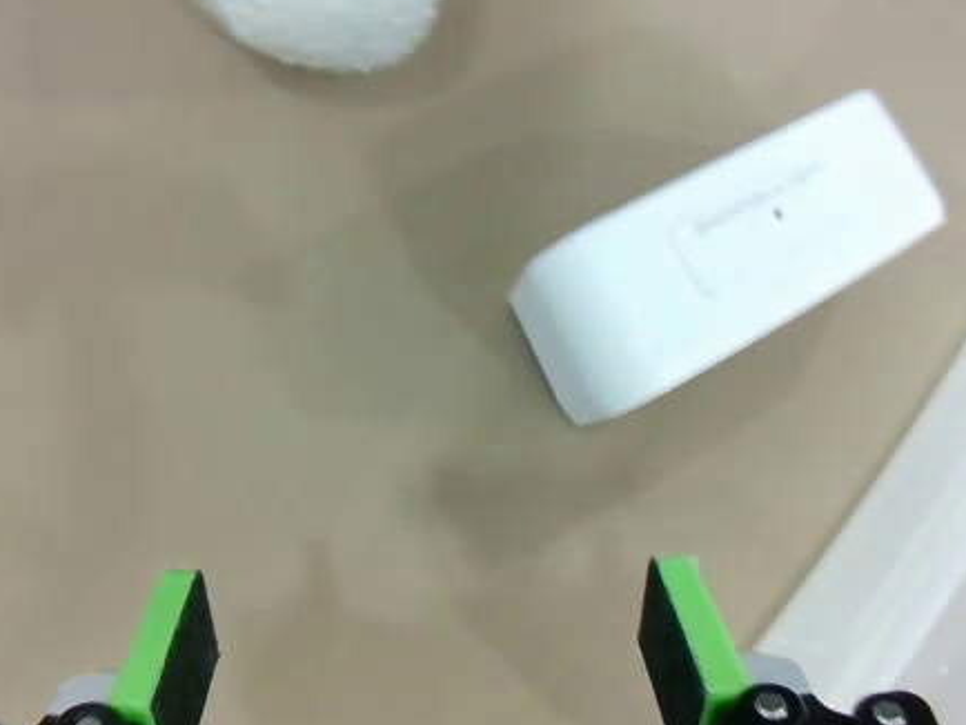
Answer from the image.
**How wide is the bare white slab clock @ x=726, y=250 from the gripper's point of view?
1) 0.048 m 2) 0.098 m 3) 0.024 m**
1

